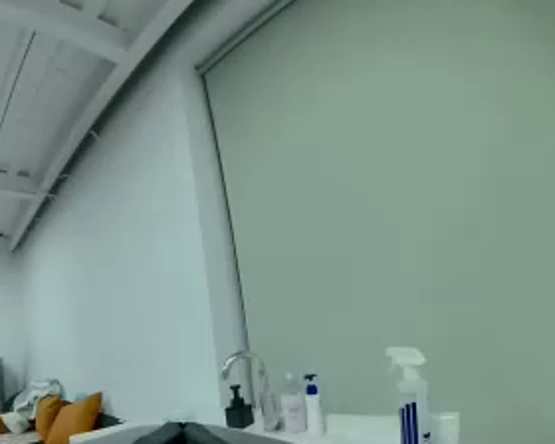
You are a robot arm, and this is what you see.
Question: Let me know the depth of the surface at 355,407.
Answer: The surface at 355,407 sits about 0.900 m away.

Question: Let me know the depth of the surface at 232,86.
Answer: The surface at 232,86 sits about 1.501 m away.

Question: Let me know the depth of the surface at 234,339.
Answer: The surface at 234,339 sits about 1.144 m away.

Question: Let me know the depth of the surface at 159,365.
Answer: The surface at 159,365 sits about 1.200 m away.

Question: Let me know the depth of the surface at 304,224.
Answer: The surface at 304,224 sits about 1.149 m away.

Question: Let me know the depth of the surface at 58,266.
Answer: The surface at 58,266 sits about 2.217 m away.

